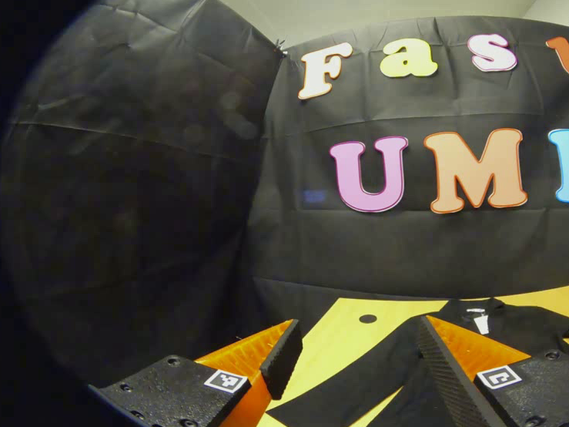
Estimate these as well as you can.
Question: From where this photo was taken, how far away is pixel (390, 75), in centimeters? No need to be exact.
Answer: The depth is 73 cm.

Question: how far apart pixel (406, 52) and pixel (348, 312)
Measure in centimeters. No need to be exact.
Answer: I get 109 cm.

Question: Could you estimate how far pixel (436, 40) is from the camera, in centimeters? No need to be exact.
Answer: 59 cm, roughly.

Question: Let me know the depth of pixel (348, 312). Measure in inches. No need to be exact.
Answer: About 25 in.

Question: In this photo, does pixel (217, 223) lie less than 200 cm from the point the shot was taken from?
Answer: yep

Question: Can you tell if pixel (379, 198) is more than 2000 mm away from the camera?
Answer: nope

